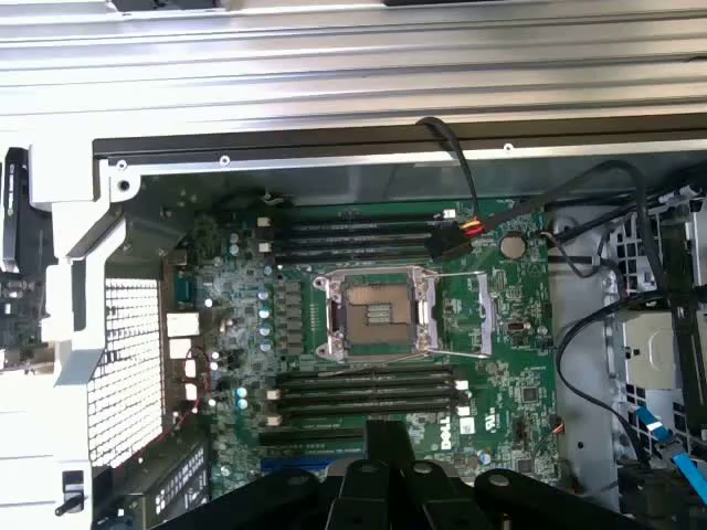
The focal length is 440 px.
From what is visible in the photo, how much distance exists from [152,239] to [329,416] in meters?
0.195

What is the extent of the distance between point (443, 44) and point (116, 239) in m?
0.322

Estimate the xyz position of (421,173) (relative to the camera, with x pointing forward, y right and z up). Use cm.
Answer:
(28.1, 4.4, 6.2)

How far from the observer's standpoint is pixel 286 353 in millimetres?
358

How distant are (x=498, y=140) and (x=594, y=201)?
19.8 centimetres

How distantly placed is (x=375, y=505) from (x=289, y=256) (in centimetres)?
28.3

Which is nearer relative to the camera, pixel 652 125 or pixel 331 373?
pixel 652 125

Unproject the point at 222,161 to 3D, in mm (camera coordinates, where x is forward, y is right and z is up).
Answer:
(211, -63, 53)

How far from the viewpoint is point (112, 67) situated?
1.262 ft

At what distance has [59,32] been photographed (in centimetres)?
38.5

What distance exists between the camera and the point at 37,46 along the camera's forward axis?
38.5 centimetres

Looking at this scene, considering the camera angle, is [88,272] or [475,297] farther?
[475,297]

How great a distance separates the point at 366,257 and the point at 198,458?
204 mm

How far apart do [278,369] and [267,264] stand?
87mm

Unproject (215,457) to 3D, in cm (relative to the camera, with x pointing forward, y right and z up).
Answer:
(35.5, -11.2, -15.4)

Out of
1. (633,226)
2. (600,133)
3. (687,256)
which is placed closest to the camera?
(600,133)

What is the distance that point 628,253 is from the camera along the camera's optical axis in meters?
0.350

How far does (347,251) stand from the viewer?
361mm

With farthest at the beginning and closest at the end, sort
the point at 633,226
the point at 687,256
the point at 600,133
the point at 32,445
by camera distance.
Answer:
the point at 32,445
the point at 633,226
the point at 687,256
the point at 600,133

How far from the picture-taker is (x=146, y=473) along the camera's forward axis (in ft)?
0.889

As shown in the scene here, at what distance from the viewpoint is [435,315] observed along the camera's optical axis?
34.9 cm

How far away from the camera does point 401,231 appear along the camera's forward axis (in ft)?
1.183
